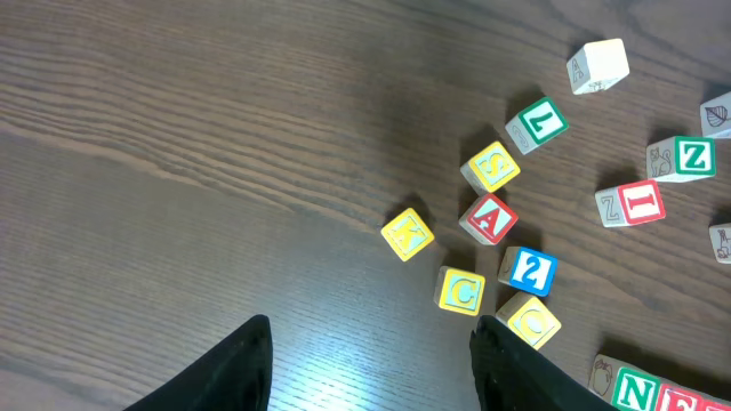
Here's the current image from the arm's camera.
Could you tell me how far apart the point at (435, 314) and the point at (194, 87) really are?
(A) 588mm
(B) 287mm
(B) 287mm
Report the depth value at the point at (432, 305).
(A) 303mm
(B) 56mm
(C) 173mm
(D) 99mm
(A) 303mm
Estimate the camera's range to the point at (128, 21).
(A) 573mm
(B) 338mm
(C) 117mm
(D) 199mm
(B) 338mm
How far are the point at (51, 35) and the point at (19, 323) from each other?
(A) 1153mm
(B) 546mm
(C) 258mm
(C) 258mm
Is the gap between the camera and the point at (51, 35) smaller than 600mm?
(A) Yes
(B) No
(A) Yes
